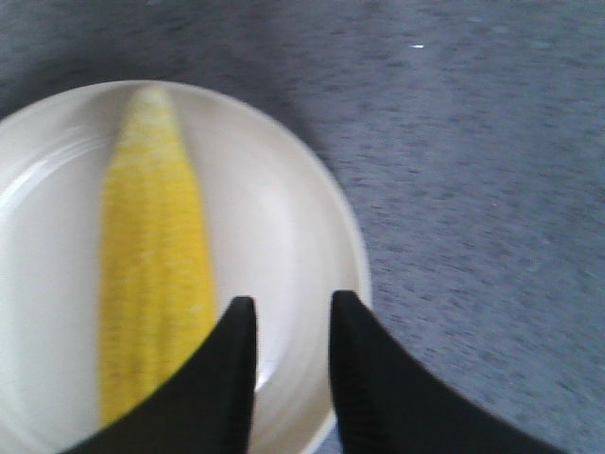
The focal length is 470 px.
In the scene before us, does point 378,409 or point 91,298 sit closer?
point 378,409

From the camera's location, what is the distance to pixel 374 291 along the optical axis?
233 millimetres

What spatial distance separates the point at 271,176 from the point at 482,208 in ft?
0.357

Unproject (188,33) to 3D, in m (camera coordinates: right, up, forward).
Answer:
(-0.048, 0.081, 0.217)

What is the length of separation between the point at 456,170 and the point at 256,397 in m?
0.148

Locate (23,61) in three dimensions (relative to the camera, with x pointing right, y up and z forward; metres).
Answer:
(-0.120, 0.065, 0.210)

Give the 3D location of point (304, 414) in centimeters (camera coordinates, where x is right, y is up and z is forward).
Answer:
(0.6, -9.7, 21.8)

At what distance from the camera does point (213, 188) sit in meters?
0.217

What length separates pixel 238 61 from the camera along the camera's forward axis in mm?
220

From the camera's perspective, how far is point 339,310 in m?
0.103

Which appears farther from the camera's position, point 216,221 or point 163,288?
point 216,221

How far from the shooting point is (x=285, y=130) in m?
0.205

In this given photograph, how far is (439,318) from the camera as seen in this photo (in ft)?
0.778

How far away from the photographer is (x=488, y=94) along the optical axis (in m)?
0.233

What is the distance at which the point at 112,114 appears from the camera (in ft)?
0.647

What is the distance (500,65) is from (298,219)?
0.417ft

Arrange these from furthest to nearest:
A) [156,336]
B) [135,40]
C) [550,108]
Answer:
[550,108], [135,40], [156,336]

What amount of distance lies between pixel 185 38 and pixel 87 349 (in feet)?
0.496

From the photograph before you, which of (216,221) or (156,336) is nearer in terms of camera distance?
(156,336)

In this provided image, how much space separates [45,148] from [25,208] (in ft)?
0.097

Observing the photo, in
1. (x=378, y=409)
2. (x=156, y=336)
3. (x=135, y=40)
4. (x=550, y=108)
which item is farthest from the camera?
(x=550, y=108)

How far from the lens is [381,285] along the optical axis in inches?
9.18

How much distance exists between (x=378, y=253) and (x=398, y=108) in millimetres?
72
